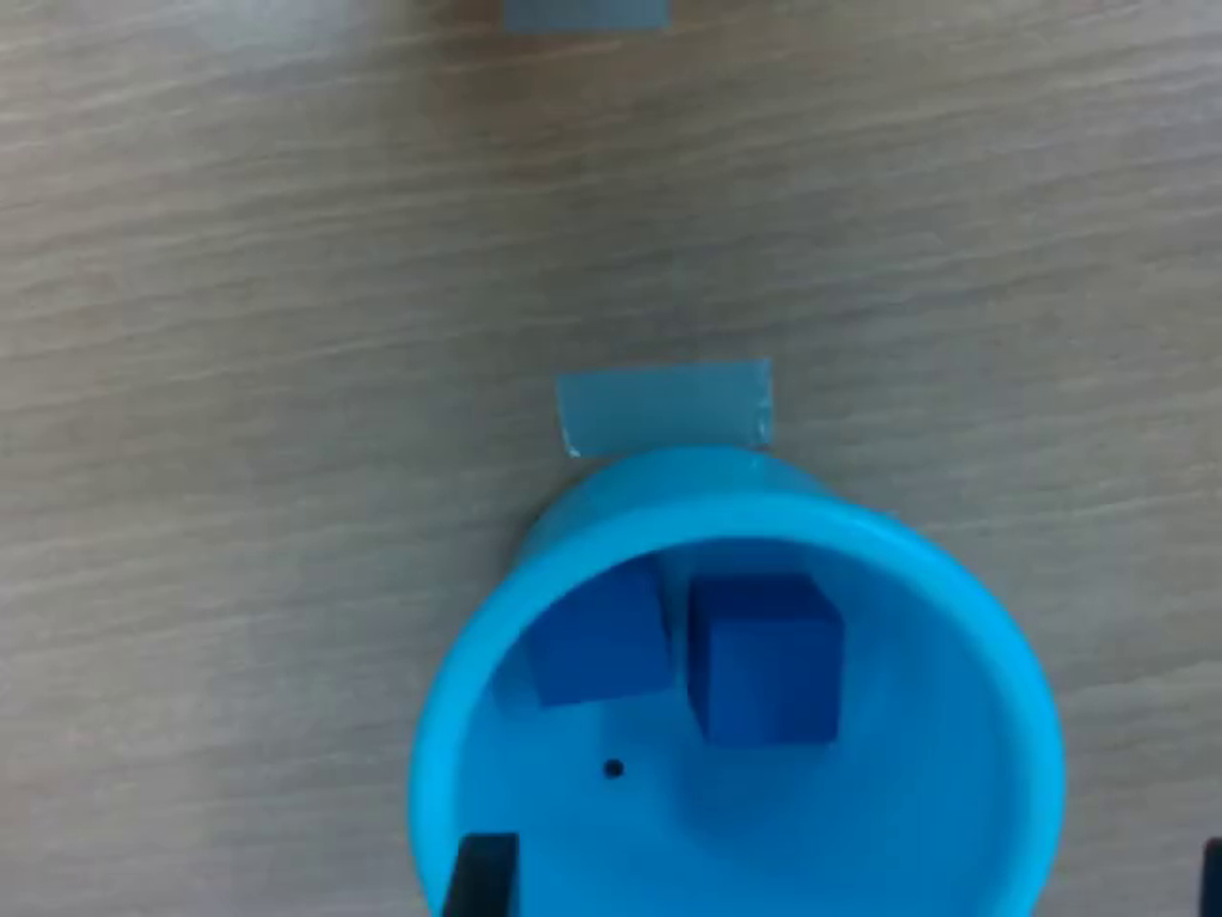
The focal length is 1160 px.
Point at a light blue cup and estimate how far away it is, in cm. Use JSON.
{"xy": [927, 812], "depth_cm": 21.0}
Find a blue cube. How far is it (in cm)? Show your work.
Location: (766, 635)
Edge pixels: (765, 575), (765, 746)
Size in the image = 746 − 575 = 171 px
Physical size ≈ 3.4 cm
Depth = focal length × physical size ÷ size in the image = 1160 × 3.4 ÷ 171 = 23.1 cm
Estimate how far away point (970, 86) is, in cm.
22.6
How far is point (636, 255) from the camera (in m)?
0.232
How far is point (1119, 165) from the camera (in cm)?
23.0
